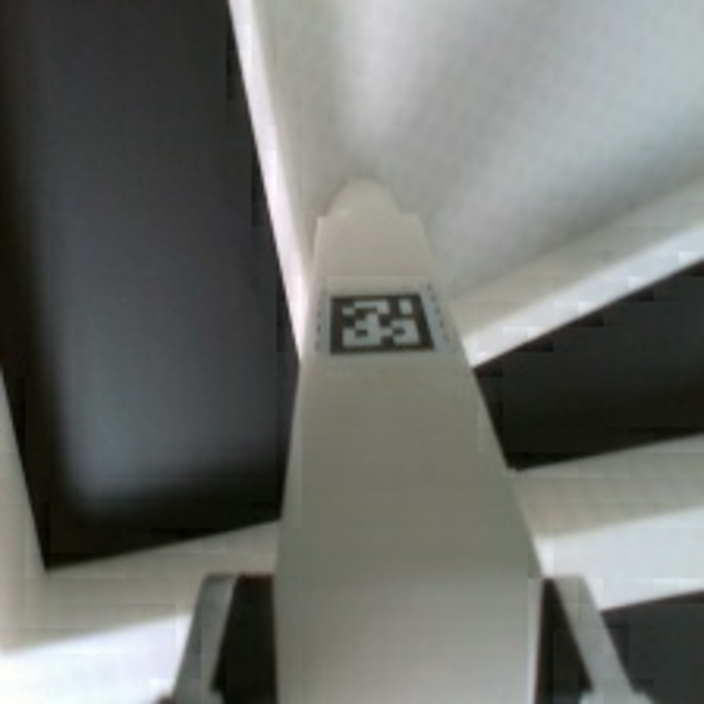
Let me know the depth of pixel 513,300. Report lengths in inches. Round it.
8 inches

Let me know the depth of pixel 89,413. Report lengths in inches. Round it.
8 inches

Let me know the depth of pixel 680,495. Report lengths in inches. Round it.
7 inches

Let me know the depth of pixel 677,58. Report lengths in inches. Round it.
7 inches

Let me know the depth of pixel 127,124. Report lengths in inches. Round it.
7 inches

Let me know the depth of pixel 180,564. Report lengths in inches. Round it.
8 inches

